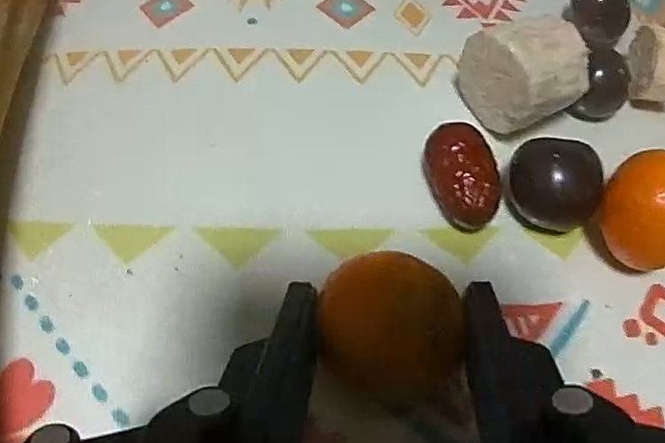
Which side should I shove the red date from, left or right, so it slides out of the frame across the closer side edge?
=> left
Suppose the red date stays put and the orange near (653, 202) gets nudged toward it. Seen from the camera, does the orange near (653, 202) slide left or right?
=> left
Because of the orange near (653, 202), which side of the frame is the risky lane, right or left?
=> right
